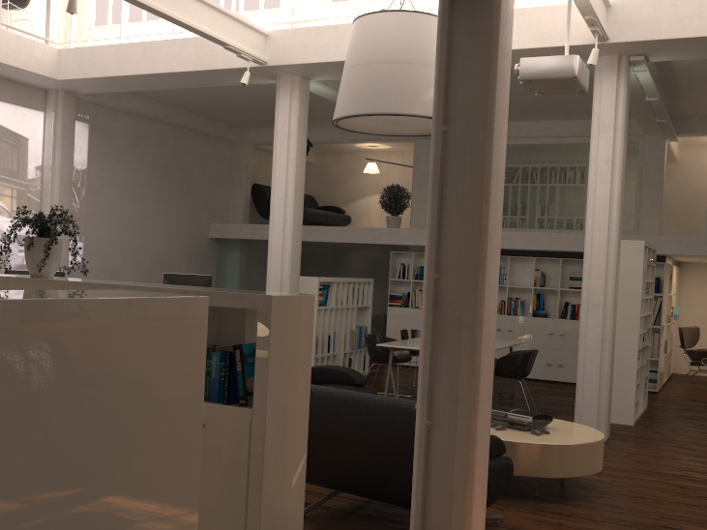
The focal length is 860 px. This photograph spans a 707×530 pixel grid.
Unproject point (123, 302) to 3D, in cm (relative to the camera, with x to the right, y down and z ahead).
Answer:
(-96, 16, 354)

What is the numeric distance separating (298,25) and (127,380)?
35.6ft

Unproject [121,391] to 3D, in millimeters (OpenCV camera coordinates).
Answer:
(-977, 531, 3553)

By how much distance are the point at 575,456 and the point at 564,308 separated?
9.59 m

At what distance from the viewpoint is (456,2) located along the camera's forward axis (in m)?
5.57

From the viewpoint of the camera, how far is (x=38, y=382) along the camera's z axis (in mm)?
3110

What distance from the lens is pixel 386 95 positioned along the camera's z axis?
8.72m

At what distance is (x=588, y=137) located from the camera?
1780 centimetres

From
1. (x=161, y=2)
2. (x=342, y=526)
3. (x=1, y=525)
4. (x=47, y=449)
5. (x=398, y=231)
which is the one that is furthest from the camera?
(x=398, y=231)

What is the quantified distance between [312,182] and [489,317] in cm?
1927

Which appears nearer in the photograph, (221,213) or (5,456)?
(5,456)

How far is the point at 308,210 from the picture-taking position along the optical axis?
21.3 metres

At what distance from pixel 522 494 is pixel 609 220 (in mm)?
4454

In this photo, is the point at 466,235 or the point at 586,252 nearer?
the point at 466,235

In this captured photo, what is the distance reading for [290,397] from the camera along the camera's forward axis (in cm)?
497

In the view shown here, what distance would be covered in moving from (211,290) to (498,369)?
8503mm

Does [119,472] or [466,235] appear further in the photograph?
[466,235]

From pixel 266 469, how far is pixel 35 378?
193 centimetres

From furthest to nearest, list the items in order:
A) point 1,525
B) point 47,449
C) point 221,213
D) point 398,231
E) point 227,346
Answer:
point 221,213 → point 398,231 → point 227,346 → point 47,449 → point 1,525

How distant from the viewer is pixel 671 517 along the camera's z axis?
7.80 meters

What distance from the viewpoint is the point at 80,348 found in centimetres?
331

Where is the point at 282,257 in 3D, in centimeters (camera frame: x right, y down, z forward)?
(-109, -11, 1322)

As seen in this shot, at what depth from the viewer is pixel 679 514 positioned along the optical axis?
7.95 meters
